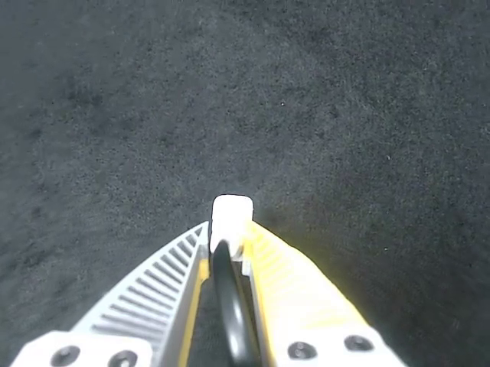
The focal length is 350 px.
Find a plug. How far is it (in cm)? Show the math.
Location: (230, 209)
Endpoints: (229, 246), (233, 195)
Apparent span = √((233 - 229)² + (246 - 195)²) = 51 px
Physical span ≈ 2.0 cm
Distance = focal length × physical span / apparent span = 350 × 2.0 / 51 = 13.7 cm
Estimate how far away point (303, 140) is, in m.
0.18
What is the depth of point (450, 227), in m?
0.17
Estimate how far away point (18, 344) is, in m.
0.15
